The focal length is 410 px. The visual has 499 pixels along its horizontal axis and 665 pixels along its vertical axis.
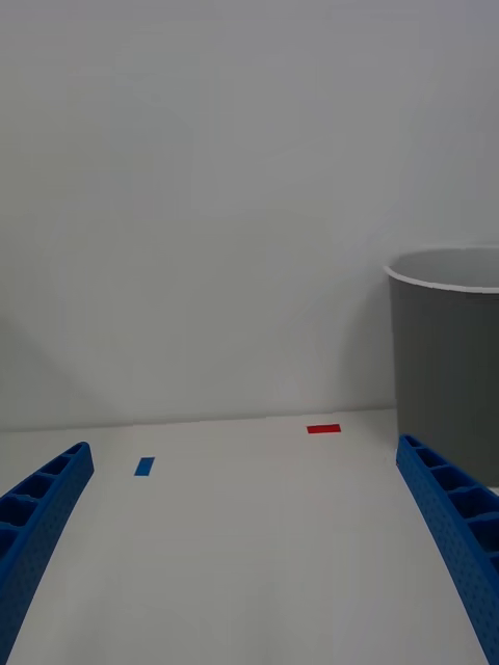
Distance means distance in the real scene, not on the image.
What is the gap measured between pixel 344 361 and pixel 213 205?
275mm

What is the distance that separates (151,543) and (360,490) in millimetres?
230

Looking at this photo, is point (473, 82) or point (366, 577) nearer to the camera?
point (366, 577)

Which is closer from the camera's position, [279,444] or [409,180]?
[409,180]

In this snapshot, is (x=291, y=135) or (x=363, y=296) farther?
(x=363, y=296)

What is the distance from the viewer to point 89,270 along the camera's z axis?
21.18 inches

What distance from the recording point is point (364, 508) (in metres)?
0.428

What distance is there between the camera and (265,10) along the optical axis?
17.09 inches

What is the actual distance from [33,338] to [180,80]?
15.25 inches

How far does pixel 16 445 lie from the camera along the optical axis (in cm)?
59.8

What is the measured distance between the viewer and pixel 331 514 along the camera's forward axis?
1.393 ft

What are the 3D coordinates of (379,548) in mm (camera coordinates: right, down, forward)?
(124, 201, 382)

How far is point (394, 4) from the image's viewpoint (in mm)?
435

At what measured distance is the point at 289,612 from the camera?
334 millimetres

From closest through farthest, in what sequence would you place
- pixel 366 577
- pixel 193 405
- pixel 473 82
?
pixel 366 577, pixel 473 82, pixel 193 405

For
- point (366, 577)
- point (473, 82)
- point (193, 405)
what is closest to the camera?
point (366, 577)

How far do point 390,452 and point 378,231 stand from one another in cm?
27.8

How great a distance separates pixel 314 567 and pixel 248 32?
0.550 metres

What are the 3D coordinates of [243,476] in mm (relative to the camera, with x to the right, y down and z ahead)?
(-5, 172, 494)

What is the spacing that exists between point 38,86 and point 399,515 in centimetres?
61.4

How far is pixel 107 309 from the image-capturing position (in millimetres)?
556

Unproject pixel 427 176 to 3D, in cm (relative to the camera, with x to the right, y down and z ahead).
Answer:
(21.8, -19.2, 49.2)

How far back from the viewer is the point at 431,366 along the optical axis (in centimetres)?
41.1
